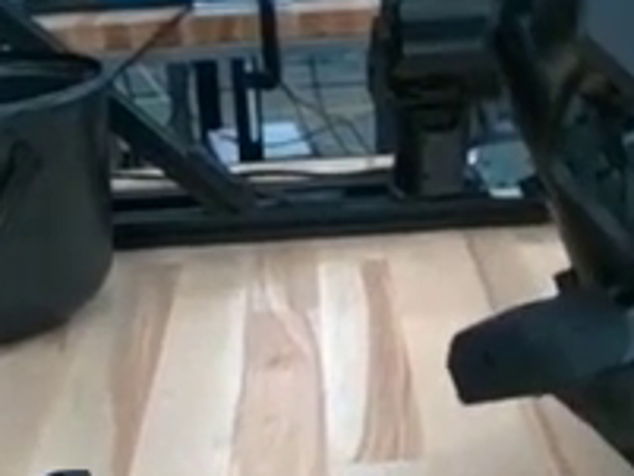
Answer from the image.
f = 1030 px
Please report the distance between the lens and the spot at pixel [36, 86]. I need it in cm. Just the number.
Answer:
64.2
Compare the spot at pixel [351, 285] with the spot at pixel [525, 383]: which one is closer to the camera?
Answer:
spot at pixel [525, 383]
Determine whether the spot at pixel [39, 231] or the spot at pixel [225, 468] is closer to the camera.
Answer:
spot at pixel [225, 468]
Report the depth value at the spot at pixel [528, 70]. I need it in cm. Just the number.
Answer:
39.2
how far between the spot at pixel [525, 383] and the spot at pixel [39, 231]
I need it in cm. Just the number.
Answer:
29.9
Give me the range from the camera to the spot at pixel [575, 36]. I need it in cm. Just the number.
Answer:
32.7
